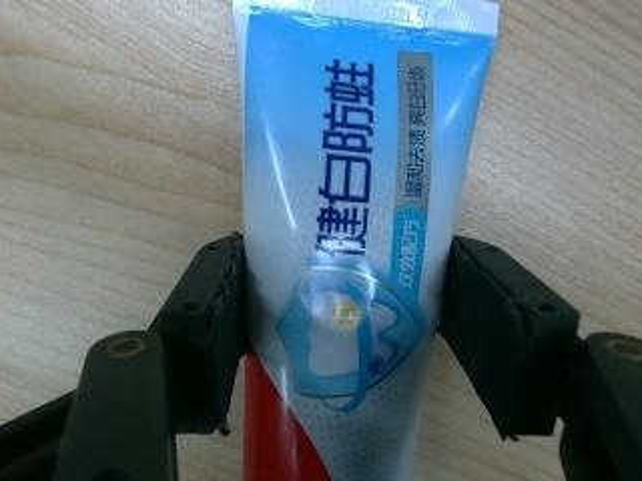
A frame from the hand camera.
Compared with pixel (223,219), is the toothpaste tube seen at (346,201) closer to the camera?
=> Yes.
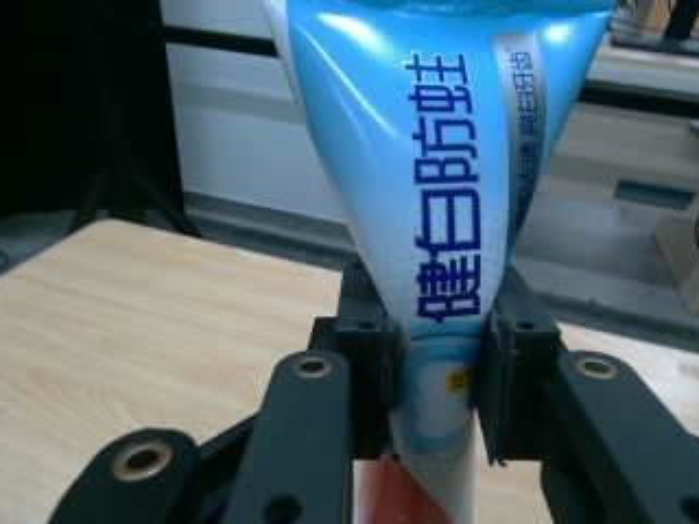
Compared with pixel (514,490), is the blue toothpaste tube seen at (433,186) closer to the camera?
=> Yes.
